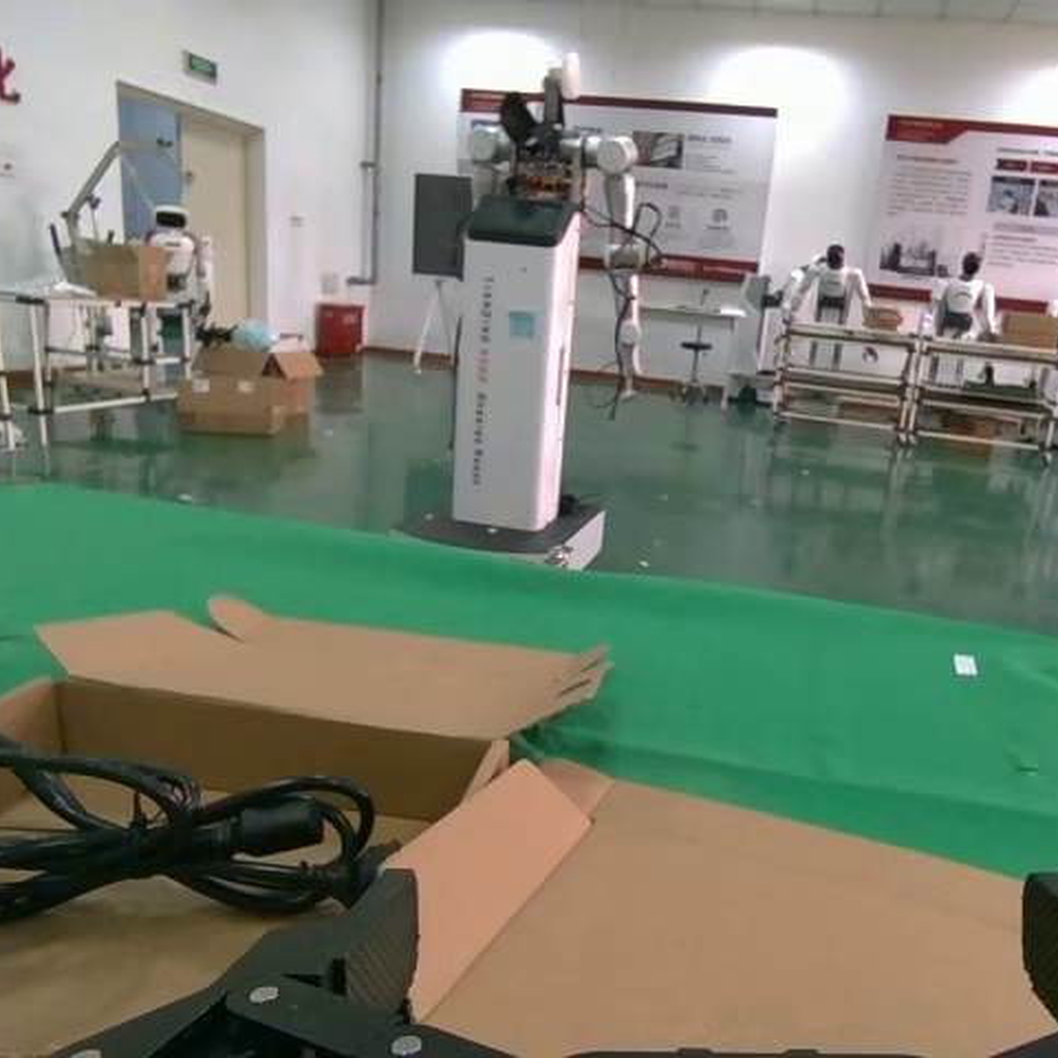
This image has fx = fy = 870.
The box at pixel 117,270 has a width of 28 cm.
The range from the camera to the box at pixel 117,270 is 470 cm.
